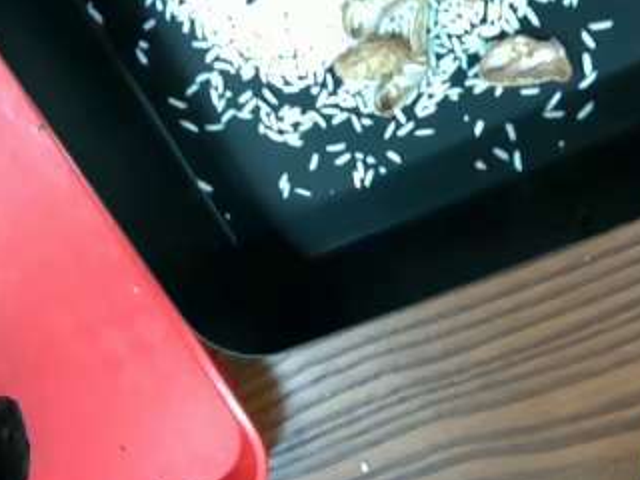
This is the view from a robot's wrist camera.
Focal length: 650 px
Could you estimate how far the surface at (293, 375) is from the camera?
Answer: 274 millimetres
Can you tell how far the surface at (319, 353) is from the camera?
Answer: 267 millimetres
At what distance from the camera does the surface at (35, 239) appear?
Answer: 260 millimetres
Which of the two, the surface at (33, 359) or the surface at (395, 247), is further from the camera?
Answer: the surface at (33, 359)
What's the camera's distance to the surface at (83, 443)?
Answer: 310 millimetres
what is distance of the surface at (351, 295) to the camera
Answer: 221 millimetres
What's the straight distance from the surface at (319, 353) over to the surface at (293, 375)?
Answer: 16 millimetres
